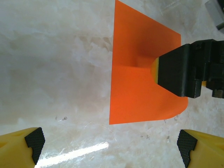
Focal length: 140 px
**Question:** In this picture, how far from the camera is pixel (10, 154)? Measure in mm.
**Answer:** 66

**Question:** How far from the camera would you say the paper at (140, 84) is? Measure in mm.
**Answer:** 235

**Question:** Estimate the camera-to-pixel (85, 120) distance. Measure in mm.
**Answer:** 176

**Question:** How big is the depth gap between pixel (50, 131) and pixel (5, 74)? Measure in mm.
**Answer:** 21

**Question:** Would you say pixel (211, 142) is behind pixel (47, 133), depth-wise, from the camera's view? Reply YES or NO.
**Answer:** NO

